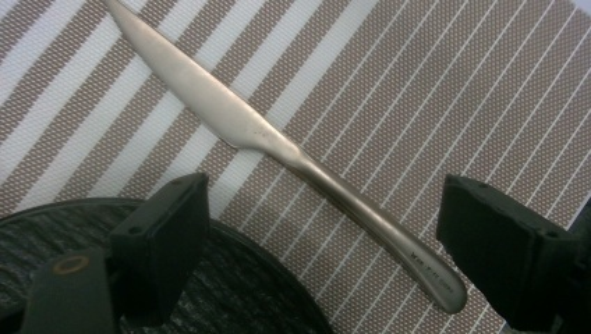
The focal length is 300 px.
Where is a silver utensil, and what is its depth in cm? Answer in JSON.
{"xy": [229, 116], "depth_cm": 15.0}
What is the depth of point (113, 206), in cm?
12.4
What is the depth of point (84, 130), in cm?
14.6
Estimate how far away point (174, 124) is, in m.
0.149
